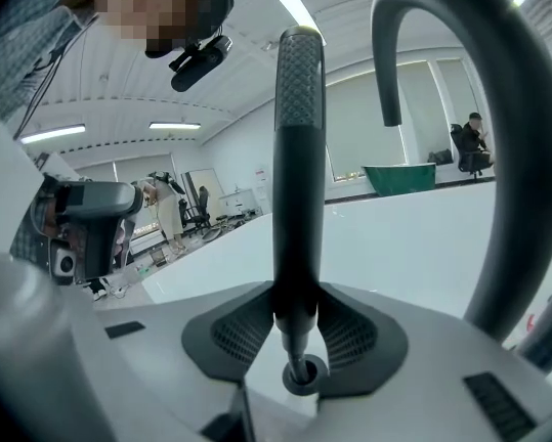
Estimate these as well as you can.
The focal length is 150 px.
**Question:** Point to the rod.
**Answer:** (299, 181)

**Question:** What's the distance from my viewpoint to point (377, 107)?
**Answer:** about 254 centimetres

